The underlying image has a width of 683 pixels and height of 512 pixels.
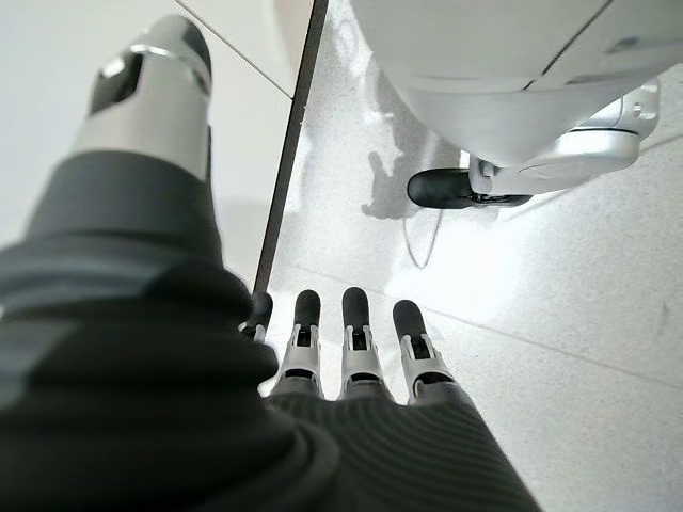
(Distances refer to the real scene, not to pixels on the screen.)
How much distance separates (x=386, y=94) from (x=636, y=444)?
26.93 inches

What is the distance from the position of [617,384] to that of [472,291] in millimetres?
240

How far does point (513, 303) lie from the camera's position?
567 millimetres

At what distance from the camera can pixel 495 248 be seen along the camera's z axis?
1.875ft

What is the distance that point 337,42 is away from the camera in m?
0.635

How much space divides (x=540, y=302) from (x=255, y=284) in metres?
0.487

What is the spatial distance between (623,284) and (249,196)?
0.591 meters

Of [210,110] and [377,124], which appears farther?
[377,124]

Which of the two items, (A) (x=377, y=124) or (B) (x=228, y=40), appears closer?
(B) (x=228, y=40)

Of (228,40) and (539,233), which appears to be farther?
(539,233)

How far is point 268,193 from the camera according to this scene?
0.600 metres

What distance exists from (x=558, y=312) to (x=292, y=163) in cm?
52.0

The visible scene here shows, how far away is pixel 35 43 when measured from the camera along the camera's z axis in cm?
24.8

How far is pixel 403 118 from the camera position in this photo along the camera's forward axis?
0.607 meters

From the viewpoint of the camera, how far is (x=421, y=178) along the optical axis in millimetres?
581

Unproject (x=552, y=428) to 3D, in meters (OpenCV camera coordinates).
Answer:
(0.376, 0.311, 0.558)

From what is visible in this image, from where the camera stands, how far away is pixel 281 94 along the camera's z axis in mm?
558

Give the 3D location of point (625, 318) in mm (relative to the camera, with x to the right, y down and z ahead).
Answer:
(464, 125, 524)

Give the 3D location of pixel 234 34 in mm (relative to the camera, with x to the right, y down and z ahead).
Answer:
(-105, -250, 427)

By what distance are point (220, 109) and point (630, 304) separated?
0.658 m

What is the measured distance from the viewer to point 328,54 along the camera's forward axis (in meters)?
0.640
